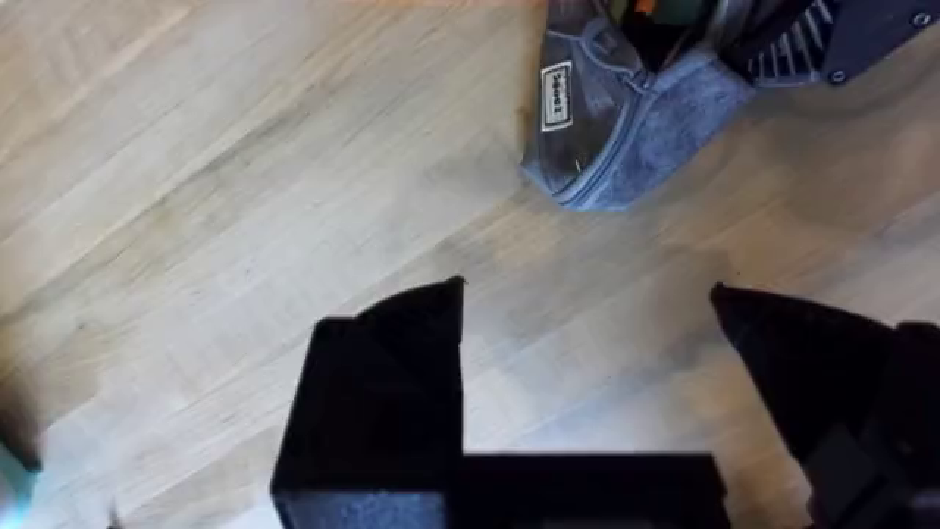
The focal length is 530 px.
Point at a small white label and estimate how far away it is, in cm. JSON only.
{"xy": [555, 97], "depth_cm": 30.8}
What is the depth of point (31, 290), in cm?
41.3
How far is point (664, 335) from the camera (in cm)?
35.4
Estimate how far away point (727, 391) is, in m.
0.35
